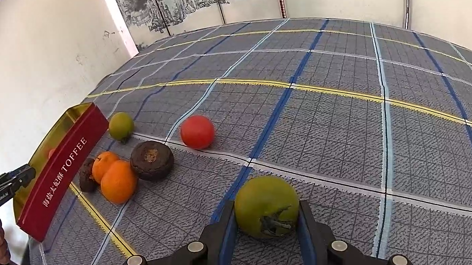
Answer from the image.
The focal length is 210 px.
What does the green fruit at (267, 202) measure across (mm)?
34 mm

i need the depth for the dark matte brown fruit at (153, 158)
(in mm)
155 mm

